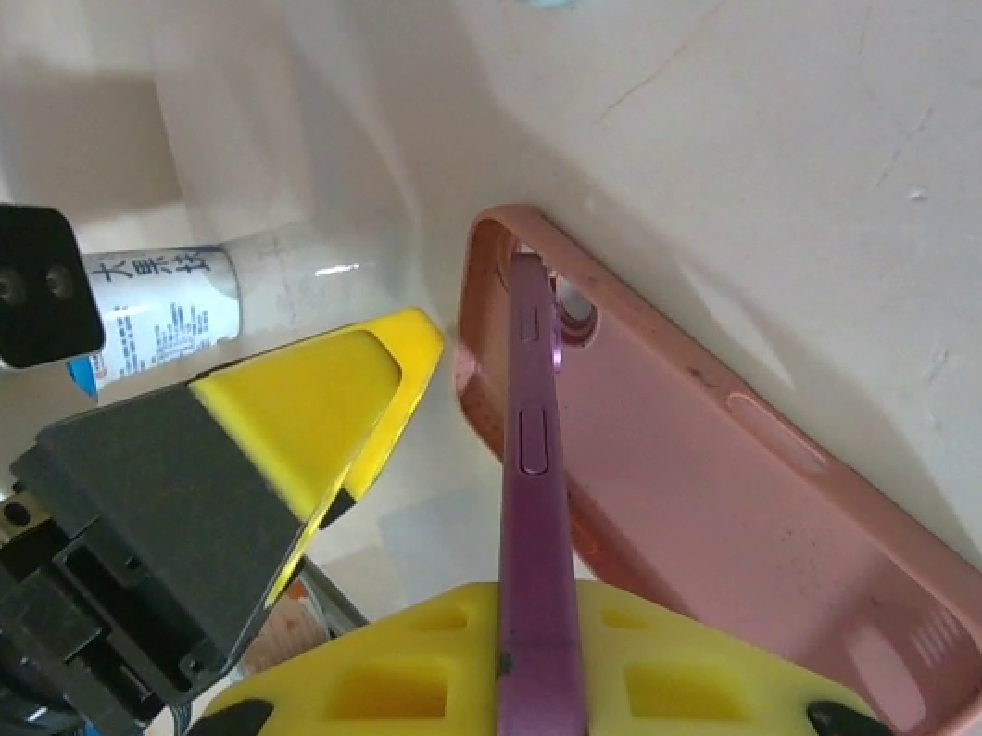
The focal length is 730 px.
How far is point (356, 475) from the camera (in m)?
0.23
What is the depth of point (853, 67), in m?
0.11
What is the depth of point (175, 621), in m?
0.16
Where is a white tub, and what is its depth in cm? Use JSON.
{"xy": [163, 297], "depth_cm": 42.8}
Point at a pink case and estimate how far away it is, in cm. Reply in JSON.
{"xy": [738, 510], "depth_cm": 14.5}
